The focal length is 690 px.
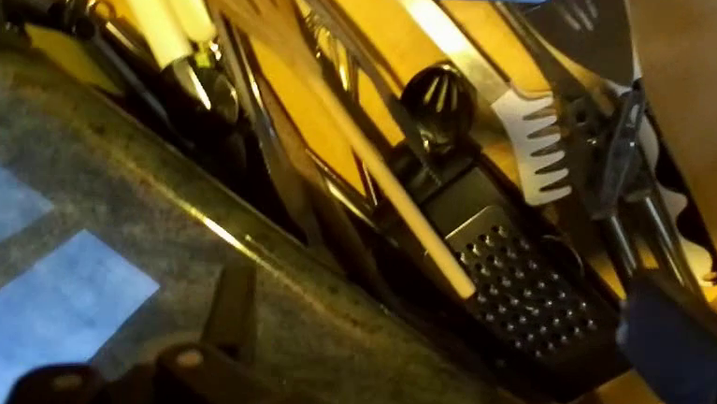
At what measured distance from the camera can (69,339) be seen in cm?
46.0

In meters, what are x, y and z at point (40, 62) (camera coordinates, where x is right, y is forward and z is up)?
(-0.192, 0.403, 0.084)

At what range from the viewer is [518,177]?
0.482 meters

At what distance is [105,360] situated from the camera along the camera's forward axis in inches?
18.11

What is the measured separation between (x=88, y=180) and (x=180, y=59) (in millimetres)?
141

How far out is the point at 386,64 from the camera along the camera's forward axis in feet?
1.600

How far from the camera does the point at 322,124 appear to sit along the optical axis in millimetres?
529

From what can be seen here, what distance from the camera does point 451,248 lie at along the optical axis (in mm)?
492

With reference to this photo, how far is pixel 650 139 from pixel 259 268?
27.6 centimetres

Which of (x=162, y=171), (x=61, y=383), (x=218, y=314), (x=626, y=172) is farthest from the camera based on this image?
(x=626, y=172)

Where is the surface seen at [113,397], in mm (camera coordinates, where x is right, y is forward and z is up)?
(-40, 108, -32)

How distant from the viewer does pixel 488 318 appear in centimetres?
50.9

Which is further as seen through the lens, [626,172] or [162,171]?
[626,172]

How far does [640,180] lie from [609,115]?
0.170ft

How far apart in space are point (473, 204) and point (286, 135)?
15.0 cm

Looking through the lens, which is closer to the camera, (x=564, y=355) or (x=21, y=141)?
(x=21, y=141)

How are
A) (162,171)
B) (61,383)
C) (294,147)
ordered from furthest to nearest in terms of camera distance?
(294,147) > (162,171) > (61,383)

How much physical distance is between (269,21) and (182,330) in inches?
8.63

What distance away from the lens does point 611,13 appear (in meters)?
0.444

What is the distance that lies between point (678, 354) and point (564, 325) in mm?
375

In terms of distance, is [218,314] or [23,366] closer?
[218,314]

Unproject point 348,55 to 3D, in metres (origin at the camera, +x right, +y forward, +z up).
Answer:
(-0.008, 0.473, 0.100)

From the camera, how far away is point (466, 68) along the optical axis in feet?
1.496
